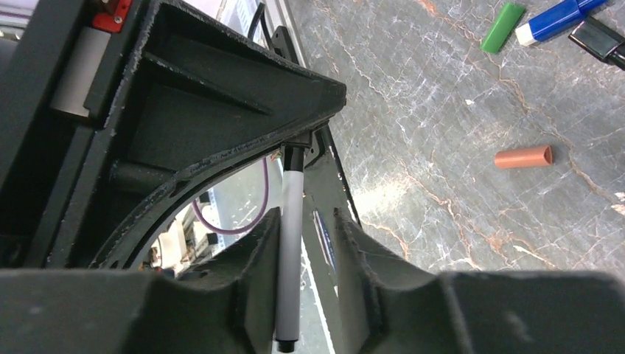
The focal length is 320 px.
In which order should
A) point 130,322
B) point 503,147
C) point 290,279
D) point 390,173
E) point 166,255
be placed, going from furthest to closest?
point 166,255 > point 390,173 > point 503,147 > point 290,279 > point 130,322

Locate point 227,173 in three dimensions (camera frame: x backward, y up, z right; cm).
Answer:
(-13.9, 0.2, -3.6)

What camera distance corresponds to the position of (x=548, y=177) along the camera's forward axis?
0.657ft

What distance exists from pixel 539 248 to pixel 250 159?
0.197m

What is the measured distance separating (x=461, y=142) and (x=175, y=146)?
0.698 feet

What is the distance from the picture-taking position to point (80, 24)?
0.096 metres

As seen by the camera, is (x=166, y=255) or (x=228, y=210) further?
(x=166, y=255)

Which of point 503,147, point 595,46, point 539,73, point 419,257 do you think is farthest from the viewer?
point 419,257

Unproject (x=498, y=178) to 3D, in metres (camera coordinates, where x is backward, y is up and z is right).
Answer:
(-0.226, 0.000, 0.134)

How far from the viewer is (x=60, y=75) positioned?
9.2 cm

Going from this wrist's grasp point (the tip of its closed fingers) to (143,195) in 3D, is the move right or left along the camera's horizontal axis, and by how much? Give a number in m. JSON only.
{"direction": "left", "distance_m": 0.052}

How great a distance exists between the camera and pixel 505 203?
223 mm

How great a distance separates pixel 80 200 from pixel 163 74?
5.0 cm

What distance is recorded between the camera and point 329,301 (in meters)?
0.407

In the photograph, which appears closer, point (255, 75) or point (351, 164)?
point (255, 75)

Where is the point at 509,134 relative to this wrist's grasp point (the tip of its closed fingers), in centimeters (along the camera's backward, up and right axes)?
(-6.8, 4.7, 13.8)

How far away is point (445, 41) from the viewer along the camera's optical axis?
0.250 meters

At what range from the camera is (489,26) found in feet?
0.728

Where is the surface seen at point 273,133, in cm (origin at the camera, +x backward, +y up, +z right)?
(-12.5, 1.7, -1.5)

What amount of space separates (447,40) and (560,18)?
0.078m

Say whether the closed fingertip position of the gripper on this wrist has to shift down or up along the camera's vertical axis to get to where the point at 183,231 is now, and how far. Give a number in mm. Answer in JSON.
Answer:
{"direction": "down", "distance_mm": 149}

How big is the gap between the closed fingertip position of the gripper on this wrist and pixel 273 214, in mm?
23

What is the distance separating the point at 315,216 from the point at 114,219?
323mm

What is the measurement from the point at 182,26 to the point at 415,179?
0.227m

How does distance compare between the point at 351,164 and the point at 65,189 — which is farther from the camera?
the point at 351,164

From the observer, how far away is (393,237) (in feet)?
1.026

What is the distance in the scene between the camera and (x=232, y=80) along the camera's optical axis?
4.91 inches
